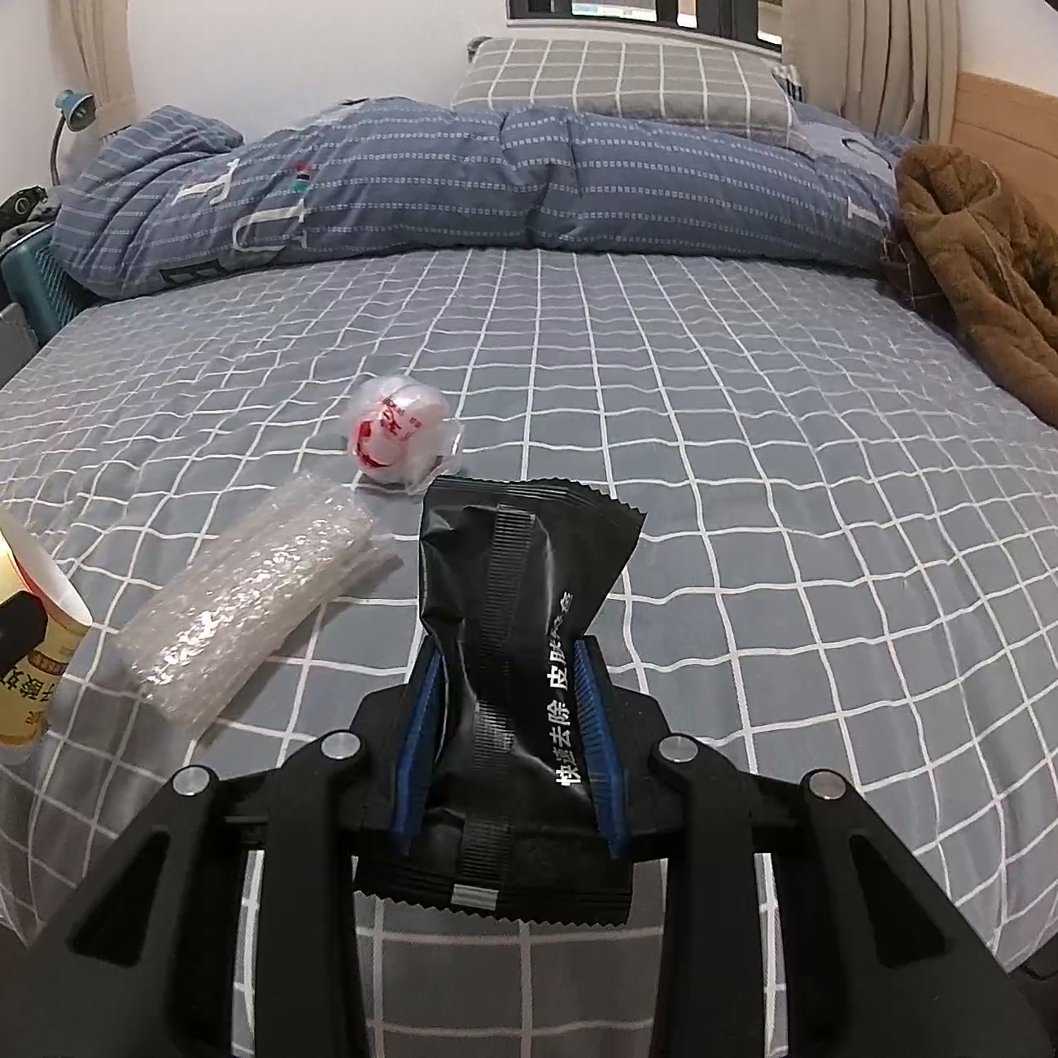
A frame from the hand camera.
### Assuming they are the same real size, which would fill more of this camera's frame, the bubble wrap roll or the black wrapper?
the black wrapper

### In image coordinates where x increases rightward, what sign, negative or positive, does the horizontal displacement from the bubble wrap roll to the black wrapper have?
positive

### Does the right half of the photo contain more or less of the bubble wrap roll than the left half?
less

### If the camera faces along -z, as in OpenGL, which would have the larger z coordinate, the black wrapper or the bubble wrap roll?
the black wrapper

